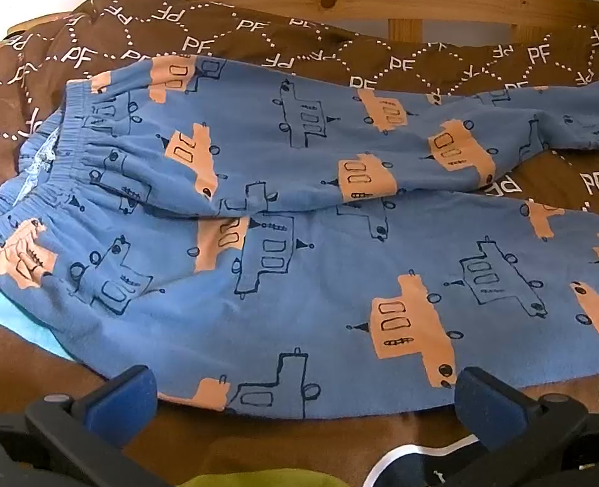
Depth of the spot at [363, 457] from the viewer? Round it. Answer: 0.23 m
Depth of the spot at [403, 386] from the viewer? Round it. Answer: 0.26 m
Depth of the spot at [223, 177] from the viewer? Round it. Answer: 0.42 m
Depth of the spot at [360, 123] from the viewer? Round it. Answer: 0.46 m
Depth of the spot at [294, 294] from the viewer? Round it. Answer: 0.35 m
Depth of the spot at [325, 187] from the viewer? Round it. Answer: 0.41 m
